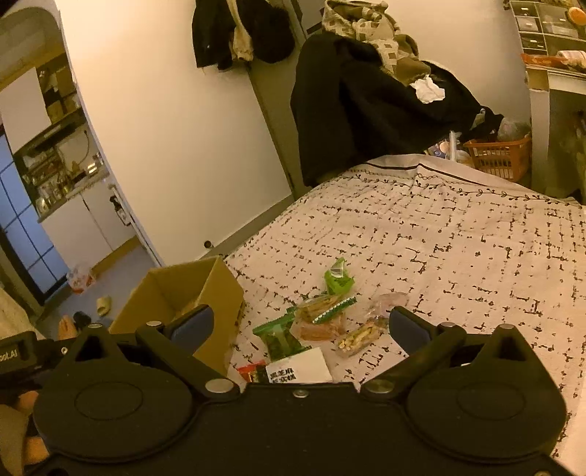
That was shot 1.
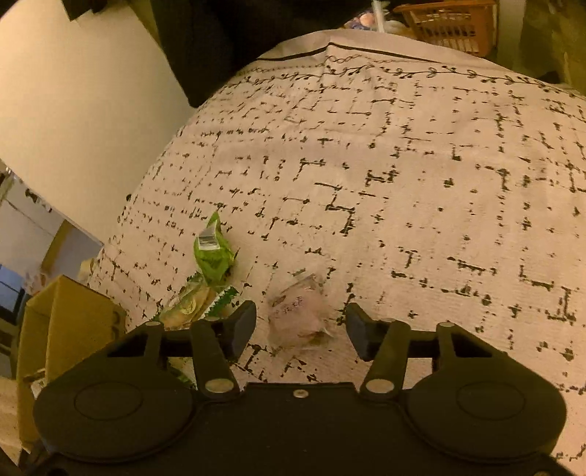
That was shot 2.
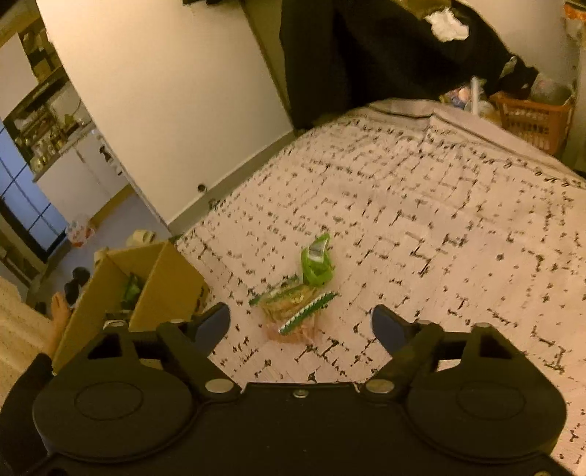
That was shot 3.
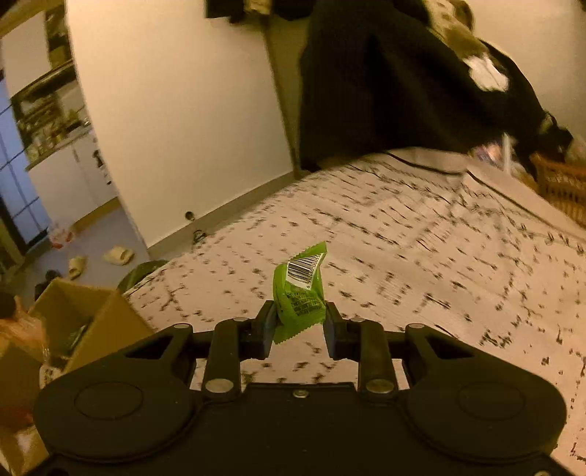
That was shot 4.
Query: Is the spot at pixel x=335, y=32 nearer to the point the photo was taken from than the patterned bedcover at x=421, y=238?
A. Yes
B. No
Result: B
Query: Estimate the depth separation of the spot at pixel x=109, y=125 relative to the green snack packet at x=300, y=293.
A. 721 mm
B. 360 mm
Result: A
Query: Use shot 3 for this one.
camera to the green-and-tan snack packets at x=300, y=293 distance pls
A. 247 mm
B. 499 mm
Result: A
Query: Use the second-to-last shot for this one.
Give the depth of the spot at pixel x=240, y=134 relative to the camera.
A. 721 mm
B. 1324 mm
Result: B
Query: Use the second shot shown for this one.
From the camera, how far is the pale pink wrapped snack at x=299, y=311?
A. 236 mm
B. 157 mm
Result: B
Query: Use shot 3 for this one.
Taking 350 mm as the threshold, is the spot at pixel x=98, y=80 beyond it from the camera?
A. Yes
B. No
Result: A
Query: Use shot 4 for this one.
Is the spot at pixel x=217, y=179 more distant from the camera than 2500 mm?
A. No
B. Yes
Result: A
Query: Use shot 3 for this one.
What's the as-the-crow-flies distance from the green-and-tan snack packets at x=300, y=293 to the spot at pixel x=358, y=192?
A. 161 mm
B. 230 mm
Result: A
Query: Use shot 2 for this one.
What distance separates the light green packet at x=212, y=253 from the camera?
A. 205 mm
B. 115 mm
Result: A
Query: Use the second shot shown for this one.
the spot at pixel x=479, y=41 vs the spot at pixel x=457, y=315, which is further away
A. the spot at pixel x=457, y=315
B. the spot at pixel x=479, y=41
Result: B
